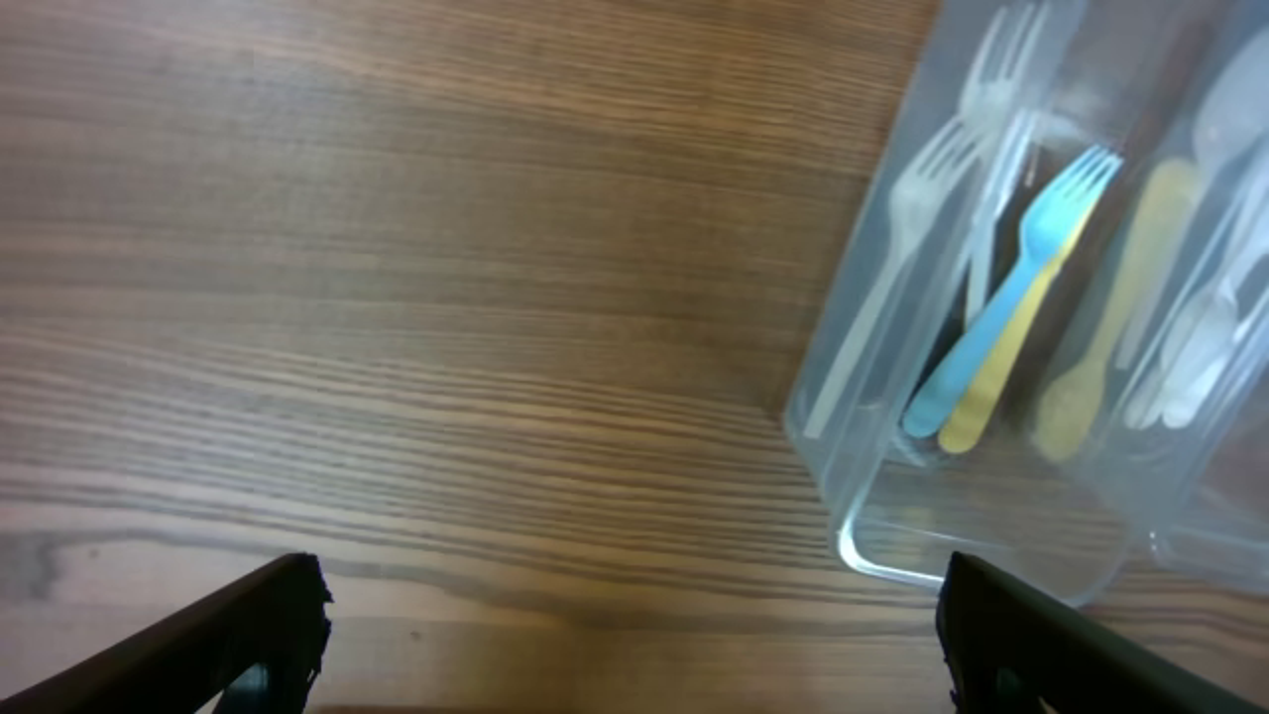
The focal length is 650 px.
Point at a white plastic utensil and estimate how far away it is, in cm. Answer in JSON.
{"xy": [926, 181], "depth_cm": 30.5}
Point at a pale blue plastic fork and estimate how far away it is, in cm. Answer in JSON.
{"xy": [1063, 205], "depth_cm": 31.4}
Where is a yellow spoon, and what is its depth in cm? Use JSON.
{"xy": [1067, 407], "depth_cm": 35.3}
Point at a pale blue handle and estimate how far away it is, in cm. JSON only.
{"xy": [944, 387], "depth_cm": 33.8}
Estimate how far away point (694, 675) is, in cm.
38.6
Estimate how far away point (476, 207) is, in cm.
28.8
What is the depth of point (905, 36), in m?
0.28
